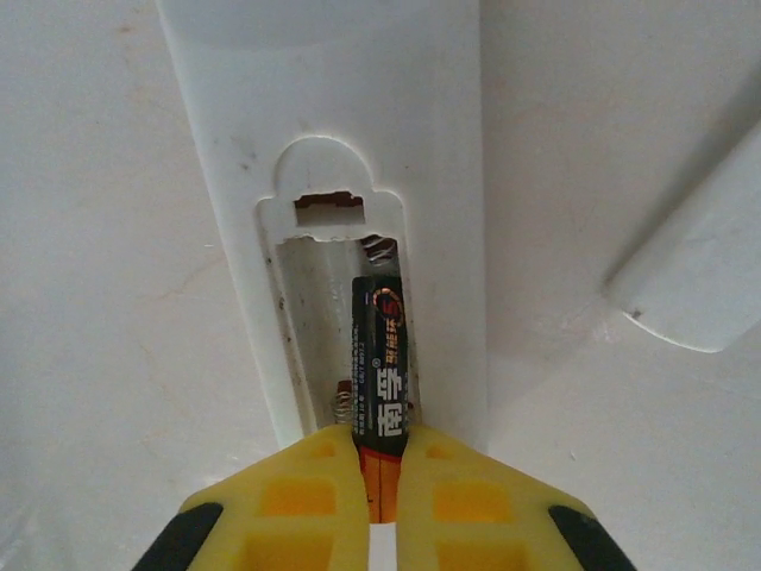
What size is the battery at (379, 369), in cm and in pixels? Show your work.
Actual size ≈ 4.5 cm
Endpoints: (379, 275), (379, 522)
Size in pixels = 522 - 275 = 247 px
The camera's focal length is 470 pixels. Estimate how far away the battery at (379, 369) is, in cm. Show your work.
Distance = focal length × actual size / size in pixels = 470 × 4.5 / 247 = 8.6 cm
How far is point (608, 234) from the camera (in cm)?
8.7
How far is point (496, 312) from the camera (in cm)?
10.0
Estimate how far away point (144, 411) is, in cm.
14.0
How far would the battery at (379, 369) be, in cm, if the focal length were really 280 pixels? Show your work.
Distance = focal length × actual size / size in pixels = 280 × 4.5 / 247 = 5.1 cm
